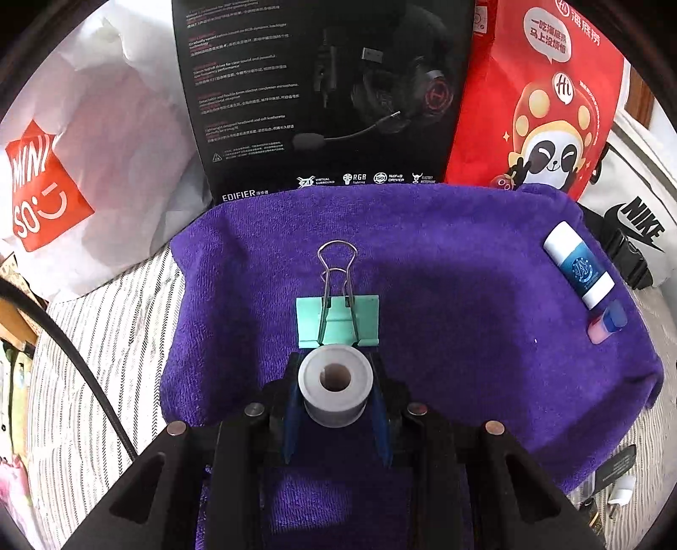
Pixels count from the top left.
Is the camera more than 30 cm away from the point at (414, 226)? No.
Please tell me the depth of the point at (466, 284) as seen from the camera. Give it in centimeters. Depth: 15.7 cm.
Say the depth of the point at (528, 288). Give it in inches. 6.1 in or so.
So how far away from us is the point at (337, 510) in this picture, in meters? Its depth is about 0.086 m.
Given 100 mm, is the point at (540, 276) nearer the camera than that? No.
